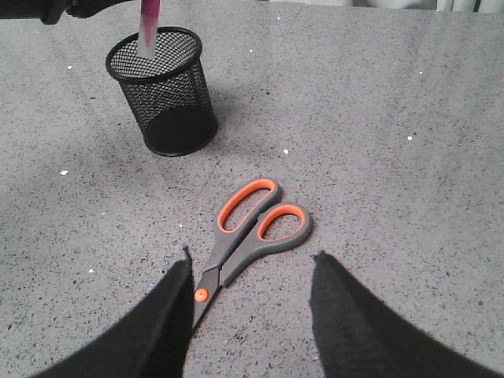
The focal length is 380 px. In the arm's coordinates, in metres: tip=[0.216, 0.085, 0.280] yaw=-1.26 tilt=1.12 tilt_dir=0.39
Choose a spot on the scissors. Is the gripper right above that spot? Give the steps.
Scissors: pixel (242, 244)
Going straight down, the gripper lands: below the picture
Error right in the picture ≈ -0.033 m
Error up in the picture ≈ 0.120 m
Picture right, in the arm's axes = (cos(yaw), sin(yaw)) = (cos(-1.26), sin(-1.26)) = (0.306, -0.952)
Picture up, in the arm's axes = (-sin(yaw), cos(yaw)) = (0.952, 0.306)
Move = error right * picture right + error up * picture up = -0.033 * (0.306, -0.952) + 0.120 * (0.952, 0.306) = (0.104, 0.068) m
New position = tip + move = (0.216, 0.085) + (0.104, 0.068) = (0.320, 0.153) m
Distance to move = sqrt(0.104^2 + 0.068^2) = 0.124 m
Lined up (within 0.02 m)? 0.124 >= 0.02, so no
